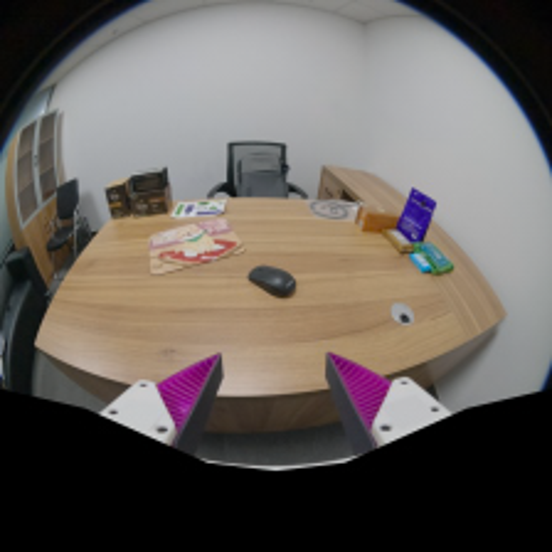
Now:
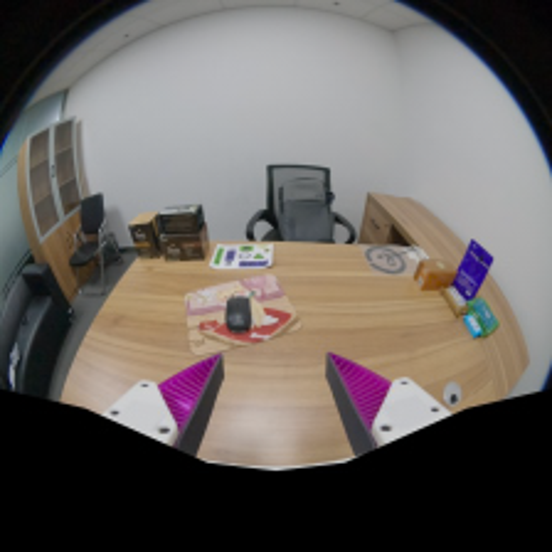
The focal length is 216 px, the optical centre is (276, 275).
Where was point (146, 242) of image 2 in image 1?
[119, 202]
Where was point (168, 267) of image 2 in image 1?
[136, 221]
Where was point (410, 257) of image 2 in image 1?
[353, 209]
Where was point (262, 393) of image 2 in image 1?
[207, 298]
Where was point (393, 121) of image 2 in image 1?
[351, 103]
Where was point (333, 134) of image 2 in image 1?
[292, 114]
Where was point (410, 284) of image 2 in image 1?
[351, 227]
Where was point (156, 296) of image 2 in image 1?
[125, 241]
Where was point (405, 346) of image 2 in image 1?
[343, 267]
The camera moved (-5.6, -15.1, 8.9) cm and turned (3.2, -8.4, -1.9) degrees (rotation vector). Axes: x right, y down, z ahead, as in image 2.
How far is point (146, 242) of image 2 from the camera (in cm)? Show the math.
In image 1: (119, 202)
Lens distortion: too large to triangulate
Depth by eye ~ 64.5 cm
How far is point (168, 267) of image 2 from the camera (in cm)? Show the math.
In image 1: (136, 221)
Lens distortion: too large to triangulate
Depth by eye ~ 65.5 cm
